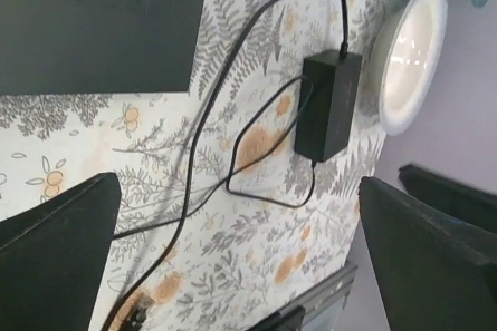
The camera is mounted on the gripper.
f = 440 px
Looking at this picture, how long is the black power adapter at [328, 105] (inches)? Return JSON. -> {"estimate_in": 4.5}
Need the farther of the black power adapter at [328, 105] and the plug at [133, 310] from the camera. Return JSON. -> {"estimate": "black power adapter"}
